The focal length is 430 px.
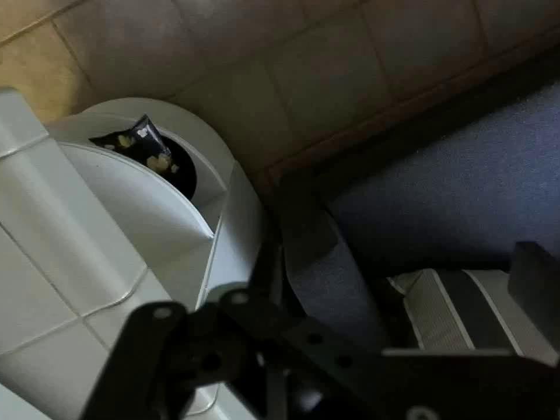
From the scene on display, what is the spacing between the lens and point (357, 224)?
94.8 centimetres

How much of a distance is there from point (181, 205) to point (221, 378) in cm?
63.9

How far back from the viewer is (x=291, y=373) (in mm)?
89

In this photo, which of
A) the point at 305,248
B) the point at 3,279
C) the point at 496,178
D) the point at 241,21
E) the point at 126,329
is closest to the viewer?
the point at 126,329

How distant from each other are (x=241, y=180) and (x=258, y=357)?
44.29 inches

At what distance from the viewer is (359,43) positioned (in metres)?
1.211

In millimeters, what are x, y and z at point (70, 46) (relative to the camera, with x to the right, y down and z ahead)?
(-564, -441, 1211)

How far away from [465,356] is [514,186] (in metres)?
0.960

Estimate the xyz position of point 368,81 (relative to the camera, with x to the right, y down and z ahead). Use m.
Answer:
(0.262, -0.381, 1.253)

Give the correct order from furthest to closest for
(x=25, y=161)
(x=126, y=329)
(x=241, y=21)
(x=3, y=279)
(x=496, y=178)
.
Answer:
(x=241, y=21) → (x=496, y=178) → (x=3, y=279) → (x=25, y=161) → (x=126, y=329)

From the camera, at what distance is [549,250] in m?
0.978

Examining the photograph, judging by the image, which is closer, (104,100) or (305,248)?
(305,248)

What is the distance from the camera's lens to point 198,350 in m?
0.113

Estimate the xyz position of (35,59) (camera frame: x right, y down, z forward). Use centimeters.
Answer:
(-66.1, -41.0, 122.3)

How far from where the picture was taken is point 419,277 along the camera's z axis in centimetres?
95.9

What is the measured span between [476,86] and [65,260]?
1234mm

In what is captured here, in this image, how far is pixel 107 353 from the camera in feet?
1.433

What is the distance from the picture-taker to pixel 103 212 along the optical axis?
42.9 cm

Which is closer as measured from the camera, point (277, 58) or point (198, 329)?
point (198, 329)

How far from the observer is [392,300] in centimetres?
97.1

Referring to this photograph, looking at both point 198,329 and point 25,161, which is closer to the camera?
point 198,329

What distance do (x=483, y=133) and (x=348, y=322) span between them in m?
0.487

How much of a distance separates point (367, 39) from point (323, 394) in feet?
4.147
